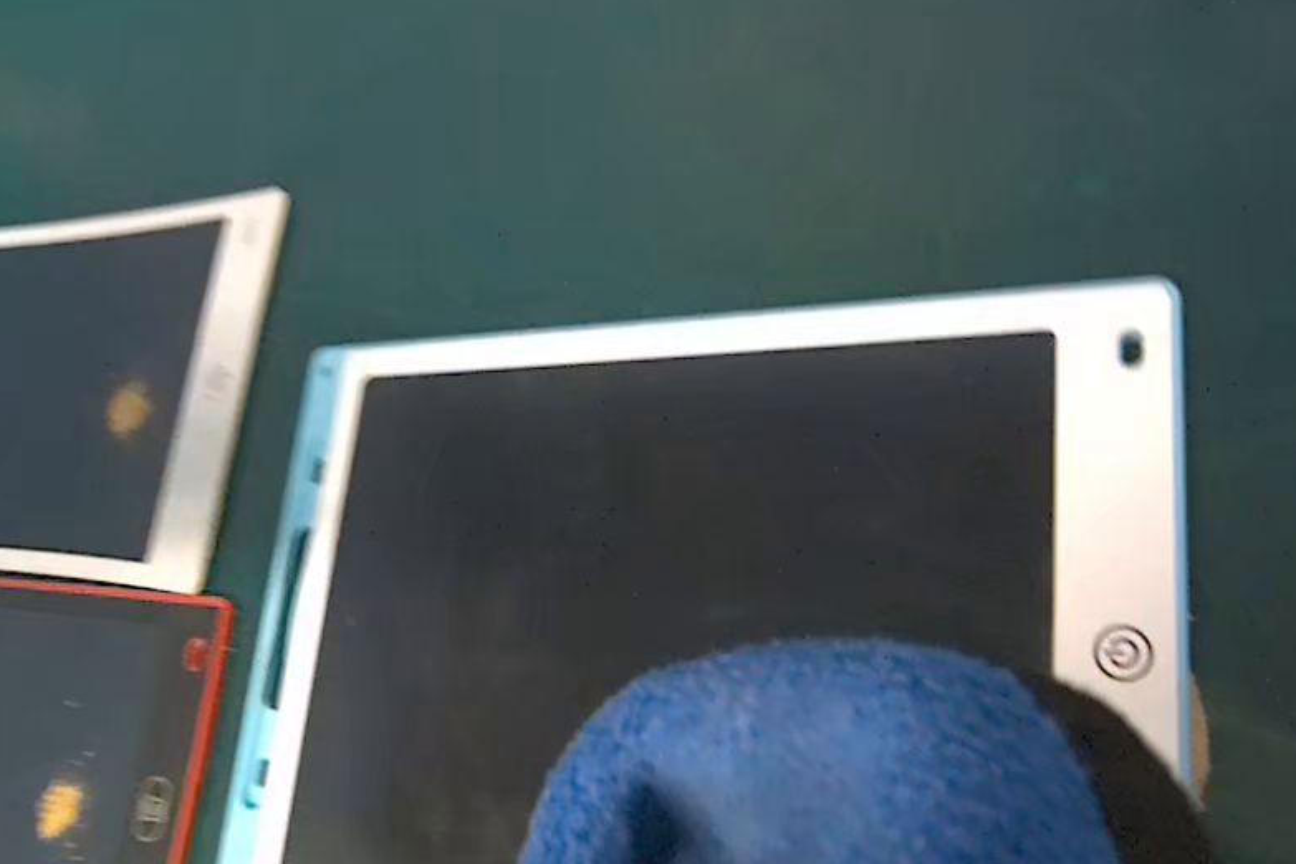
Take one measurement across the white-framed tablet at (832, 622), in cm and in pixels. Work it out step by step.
Physical size ≈ 28.7 cm
Endpoints: (254, 673), (1185, 592)
Apparent size = sqrt((1185 - 254)^2 + (673 - 592)^2) = 935 px
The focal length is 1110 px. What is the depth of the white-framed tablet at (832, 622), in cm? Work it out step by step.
Distance = focal length * physical size / apparent size = 1110 * 28.7 / 935 = 34.1 cm
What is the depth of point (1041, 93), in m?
0.325
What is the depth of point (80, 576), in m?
0.445
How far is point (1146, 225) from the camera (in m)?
0.302
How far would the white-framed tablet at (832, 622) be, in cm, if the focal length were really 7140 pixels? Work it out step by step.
Distance = focal length * physical size / apparent size = 7140 * 28.7 / 935 = 219.2 cm
